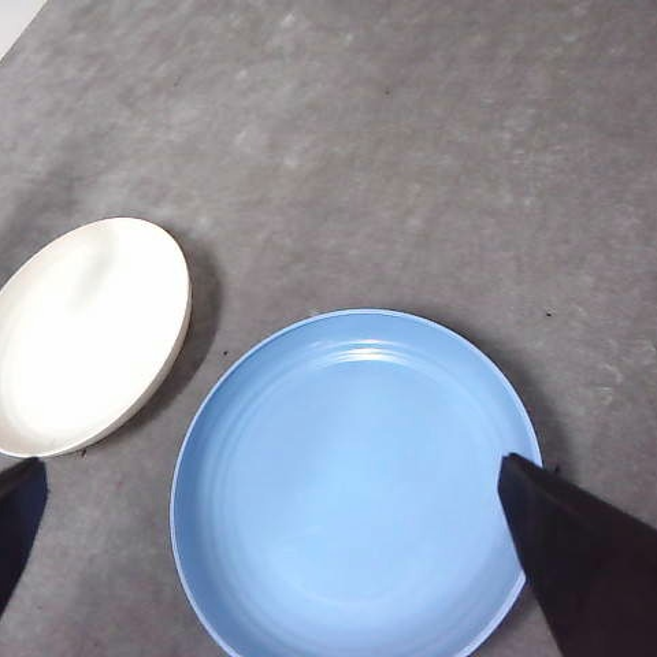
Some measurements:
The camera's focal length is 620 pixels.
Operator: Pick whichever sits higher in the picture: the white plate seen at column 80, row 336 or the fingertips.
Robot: In the picture, the white plate seen at column 80, row 336 appears higher than the fingertips.
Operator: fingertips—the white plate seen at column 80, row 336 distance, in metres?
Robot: 0.391 metres.
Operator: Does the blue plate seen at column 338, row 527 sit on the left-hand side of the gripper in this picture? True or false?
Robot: False
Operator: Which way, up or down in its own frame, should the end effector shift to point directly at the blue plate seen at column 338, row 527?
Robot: Go down.
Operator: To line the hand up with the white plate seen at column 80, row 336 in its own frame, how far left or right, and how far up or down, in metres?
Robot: Shift 0.151 metres left and 0.109 metres down.
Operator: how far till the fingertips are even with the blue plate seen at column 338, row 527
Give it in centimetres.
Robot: The blue plate seen at column 338, row 527 is 16.3 centimetres ahead.
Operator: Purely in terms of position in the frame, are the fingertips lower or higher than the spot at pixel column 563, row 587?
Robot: The fingertips are higher in the frame.
